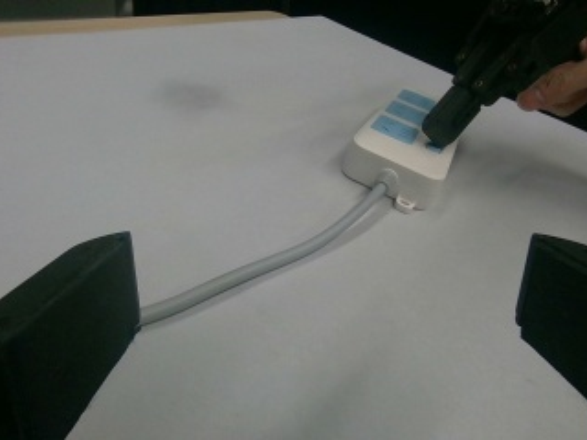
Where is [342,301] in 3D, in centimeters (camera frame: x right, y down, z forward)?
(2.5, 4.3, 20.9)

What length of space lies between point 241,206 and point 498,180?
237 millimetres

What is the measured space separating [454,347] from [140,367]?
14.9 cm

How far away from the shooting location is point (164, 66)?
1.230 ft

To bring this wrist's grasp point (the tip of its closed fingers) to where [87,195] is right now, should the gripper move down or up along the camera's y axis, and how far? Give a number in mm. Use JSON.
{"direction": "up", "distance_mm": 22}

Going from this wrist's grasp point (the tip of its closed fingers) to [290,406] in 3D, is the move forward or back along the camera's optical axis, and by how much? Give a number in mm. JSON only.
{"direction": "forward", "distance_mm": 48}

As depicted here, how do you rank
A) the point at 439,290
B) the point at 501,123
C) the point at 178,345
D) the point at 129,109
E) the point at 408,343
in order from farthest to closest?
1. the point at 501,123
2. the point at 129,109
3. the point at 439,290
4. the point at 408,343
5. the point at 178,345

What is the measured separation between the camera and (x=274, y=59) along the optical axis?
452 millimetres

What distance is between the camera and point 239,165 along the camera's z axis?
0.281 meters

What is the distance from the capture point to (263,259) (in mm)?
219

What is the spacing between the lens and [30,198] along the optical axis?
0.215 metres

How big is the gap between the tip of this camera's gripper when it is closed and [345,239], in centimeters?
13.6

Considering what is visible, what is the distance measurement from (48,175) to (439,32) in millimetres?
670

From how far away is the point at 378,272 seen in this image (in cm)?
23.1

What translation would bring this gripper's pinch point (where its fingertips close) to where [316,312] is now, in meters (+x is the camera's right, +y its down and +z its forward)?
(0.003, 0.039, 0.086)

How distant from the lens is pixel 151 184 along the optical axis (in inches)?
9.68

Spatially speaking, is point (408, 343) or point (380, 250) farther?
point (380, 250)

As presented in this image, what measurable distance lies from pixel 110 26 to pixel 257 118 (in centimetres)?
21.7

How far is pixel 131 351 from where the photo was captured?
0.164 meters

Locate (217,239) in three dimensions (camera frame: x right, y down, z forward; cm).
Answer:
(-4.3, 1.1, 22.3)

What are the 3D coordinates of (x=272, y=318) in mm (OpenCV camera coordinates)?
(-10, 47, 191)

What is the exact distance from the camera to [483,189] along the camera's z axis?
33.3 cm

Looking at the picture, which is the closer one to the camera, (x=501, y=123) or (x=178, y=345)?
(x=178, y=345)

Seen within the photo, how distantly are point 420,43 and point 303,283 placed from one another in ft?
2.108

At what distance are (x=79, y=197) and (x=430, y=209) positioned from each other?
9.13 inches

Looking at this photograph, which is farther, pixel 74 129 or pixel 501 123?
pixel 501 123

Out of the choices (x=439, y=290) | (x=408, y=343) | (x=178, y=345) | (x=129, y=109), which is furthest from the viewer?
(x=129, y=109)
